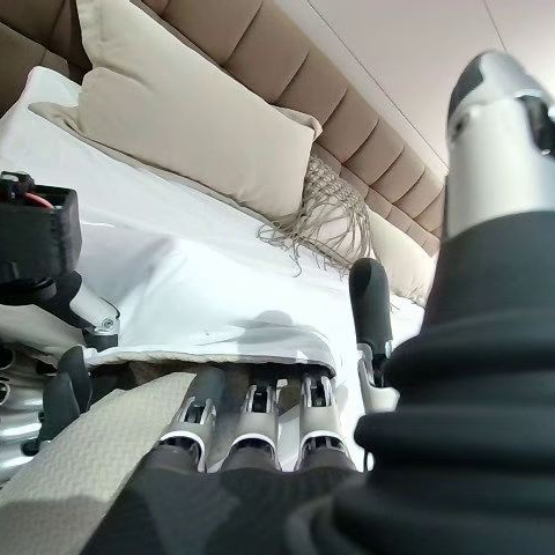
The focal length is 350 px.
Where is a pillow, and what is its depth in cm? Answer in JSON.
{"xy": [156, 103], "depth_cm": 71.2}
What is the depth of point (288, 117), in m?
1.092
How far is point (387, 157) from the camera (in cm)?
137.8
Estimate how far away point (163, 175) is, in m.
0.735
